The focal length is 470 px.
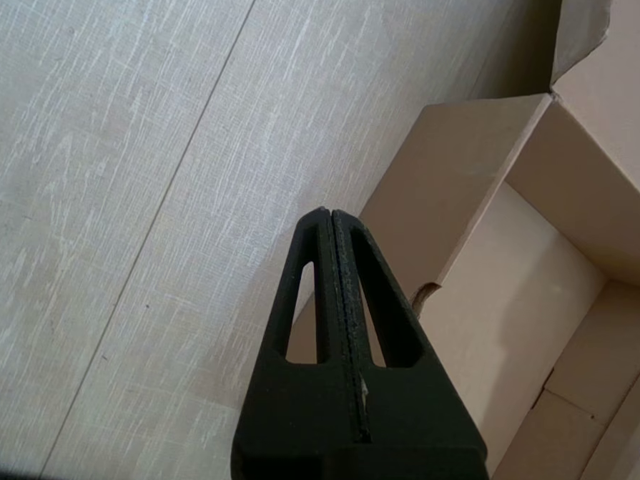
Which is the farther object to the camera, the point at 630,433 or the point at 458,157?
the point at 630,433

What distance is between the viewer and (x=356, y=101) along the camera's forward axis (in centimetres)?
36.9

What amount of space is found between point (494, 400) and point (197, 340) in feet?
1.075

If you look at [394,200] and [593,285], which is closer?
[394,200]

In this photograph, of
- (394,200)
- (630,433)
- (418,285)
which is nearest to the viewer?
(418,285)

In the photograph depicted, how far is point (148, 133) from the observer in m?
0.308

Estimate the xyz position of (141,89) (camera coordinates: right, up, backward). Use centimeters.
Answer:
(-11.9, 10.0, -29.9)

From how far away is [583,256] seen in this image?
502mm

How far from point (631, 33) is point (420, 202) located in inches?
8.45

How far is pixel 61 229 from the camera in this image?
0.975 ft

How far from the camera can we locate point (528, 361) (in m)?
0.508

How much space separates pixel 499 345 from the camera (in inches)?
19.03

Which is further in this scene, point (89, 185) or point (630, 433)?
point (630, 433)

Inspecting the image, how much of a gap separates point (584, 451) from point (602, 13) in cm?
39.8

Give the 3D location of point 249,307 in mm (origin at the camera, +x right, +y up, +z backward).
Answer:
(-57, -54, -368)

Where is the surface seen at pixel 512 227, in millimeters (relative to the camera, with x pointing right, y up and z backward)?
(182, 12, -454)

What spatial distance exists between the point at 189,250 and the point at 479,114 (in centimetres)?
22.8

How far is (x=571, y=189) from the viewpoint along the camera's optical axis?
387mm

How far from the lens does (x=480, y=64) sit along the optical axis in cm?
41.1

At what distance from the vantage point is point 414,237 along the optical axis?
1.057 feet

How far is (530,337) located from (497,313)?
2.44 inches

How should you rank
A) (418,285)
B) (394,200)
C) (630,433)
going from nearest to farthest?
(418,285)
(394,200)
(630,433)

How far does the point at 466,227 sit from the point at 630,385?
306 millimetres
